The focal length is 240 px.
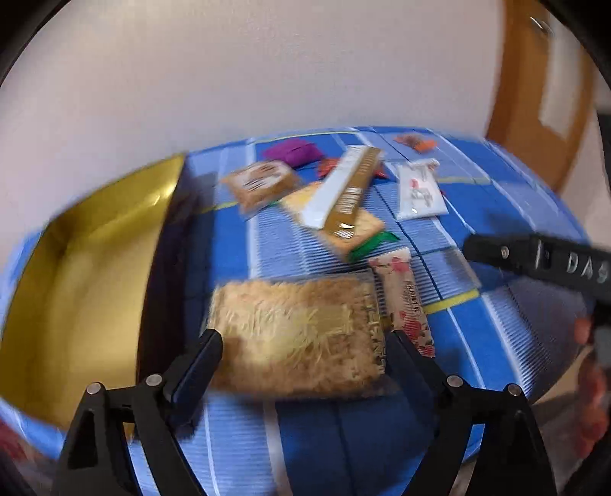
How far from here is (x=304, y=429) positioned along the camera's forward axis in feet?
0.339

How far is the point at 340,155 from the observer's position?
28.1cm

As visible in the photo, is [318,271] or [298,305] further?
[318,271]

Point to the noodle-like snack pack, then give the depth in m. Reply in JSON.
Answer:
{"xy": [302, 332], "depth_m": 0.115}

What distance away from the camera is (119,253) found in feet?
0.631

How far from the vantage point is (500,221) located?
0.656 ft

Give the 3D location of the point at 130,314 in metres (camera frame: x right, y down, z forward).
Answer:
(-0.141, 0.040, 0.151)

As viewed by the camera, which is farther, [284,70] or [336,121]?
[336,121]

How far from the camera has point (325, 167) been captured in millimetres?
241

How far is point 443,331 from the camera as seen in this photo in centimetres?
13.2

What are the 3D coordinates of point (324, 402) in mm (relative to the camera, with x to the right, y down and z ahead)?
(11, 75, 113)

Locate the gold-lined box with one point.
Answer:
[96, 267]

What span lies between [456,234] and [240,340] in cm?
20.4

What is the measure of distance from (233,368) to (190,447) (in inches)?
2.46

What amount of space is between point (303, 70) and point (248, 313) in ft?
1.280

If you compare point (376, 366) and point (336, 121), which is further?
point (336, 121)

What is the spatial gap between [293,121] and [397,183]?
24.3 cm

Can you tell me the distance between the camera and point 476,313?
0.450ft

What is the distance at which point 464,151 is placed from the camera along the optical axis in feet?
1.026
